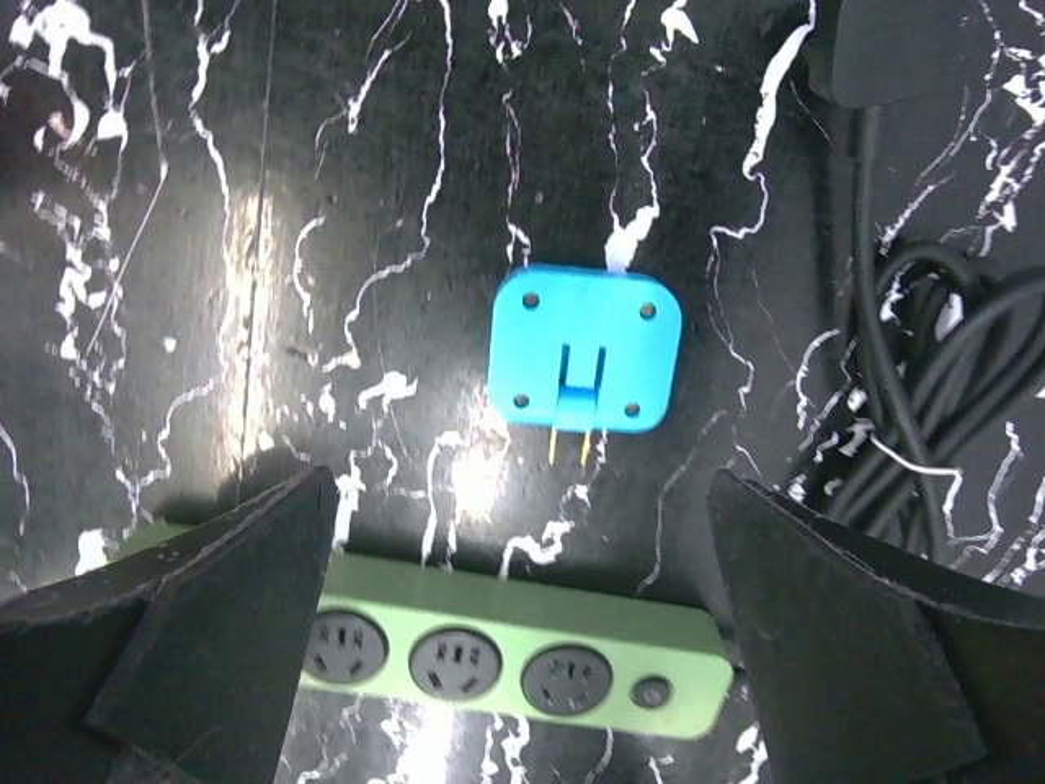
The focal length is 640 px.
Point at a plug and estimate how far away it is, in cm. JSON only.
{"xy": [876, 53], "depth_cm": 17.6}
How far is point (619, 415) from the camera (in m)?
0.229
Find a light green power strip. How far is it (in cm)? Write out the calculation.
Position in the image: (655, 644)
Edge pixels: (511, 712), (530, 584)
Apparent span = √((530 - 511)² + (712 - 584)²) = 129 px
Real span ≈ 5.1 cm
Distance = focal length · real span / apparent span = 640 · 5.1 / 129 = 25.3 cm
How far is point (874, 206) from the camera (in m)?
0.222
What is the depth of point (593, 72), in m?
0.205
